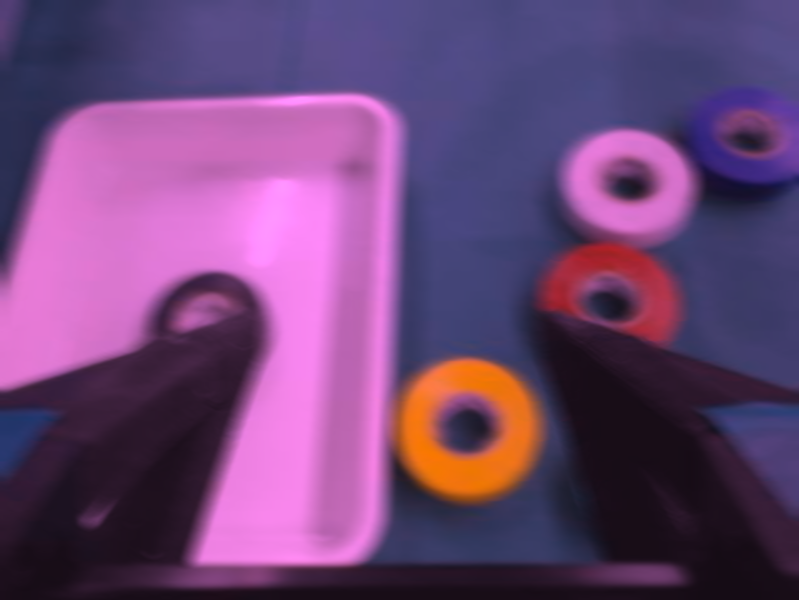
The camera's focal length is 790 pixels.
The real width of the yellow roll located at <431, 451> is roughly 3 inches.
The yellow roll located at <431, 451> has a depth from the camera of 16 inches.
